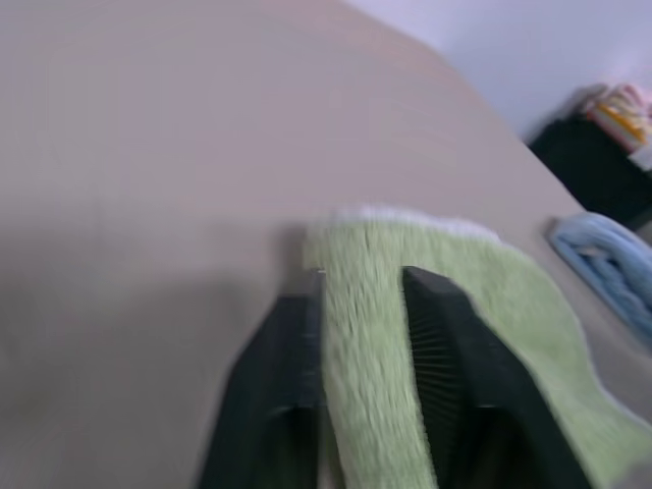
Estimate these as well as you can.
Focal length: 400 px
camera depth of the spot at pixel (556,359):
224 mm
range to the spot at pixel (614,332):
371 mm
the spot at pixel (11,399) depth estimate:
96 mm
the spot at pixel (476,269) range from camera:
209 mm
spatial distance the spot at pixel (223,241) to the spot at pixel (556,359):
193 mm
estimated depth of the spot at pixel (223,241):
166 mm
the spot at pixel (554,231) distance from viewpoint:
427 mm
